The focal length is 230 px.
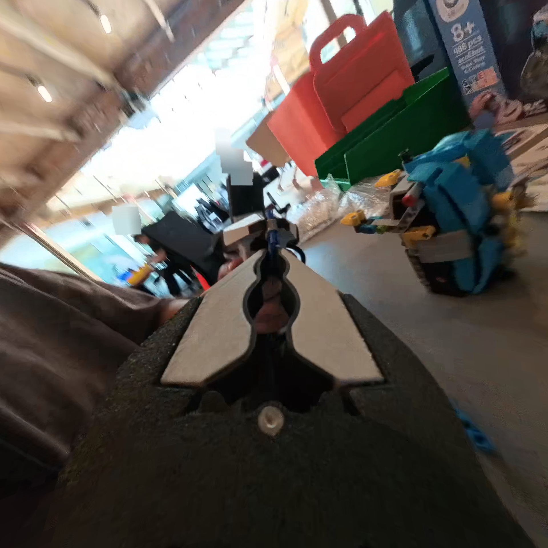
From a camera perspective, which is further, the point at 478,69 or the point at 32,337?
the point at 478,69

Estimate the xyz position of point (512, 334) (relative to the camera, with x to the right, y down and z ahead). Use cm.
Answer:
(16.4, 4.2, 15.8)

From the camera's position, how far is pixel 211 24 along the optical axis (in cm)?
392.7

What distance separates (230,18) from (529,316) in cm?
589.5

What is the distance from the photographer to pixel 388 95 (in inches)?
23.57

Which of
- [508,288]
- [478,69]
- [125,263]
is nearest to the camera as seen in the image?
[508,288]

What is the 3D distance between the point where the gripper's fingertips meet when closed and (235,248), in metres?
0.057

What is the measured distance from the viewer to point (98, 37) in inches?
129.26

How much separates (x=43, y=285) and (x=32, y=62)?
4724mm

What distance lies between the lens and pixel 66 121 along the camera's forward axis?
422.6cm

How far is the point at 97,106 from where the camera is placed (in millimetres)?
4235

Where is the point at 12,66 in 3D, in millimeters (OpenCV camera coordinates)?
(-3217, -2560, 2830)

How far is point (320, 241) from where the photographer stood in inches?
18.33

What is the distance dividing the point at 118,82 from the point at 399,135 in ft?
18.369

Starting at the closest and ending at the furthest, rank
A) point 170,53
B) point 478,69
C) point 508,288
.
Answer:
1. point 508,288
2. point 478,69
3. point 170,53

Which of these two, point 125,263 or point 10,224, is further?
point 10,224

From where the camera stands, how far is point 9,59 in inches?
108.09

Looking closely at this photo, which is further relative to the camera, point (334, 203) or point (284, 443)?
point (334, 203)

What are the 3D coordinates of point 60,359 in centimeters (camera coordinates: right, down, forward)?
(-25.3, 10.1, 27.2)

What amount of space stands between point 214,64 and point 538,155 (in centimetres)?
652.1

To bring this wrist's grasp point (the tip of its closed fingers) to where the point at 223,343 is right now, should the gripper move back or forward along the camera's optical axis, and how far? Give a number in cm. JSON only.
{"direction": "back", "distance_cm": 7.8}

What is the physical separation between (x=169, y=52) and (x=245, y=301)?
5.824 meters

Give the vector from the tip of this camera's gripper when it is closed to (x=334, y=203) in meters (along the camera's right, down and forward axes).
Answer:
(0.127, -0.130, 0.323)

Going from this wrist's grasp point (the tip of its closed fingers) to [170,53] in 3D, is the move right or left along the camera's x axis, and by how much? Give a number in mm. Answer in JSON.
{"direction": "left", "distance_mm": 1809}

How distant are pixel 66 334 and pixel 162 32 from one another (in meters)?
5.450

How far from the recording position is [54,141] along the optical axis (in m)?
4.433

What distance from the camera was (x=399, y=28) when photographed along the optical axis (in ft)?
3.485
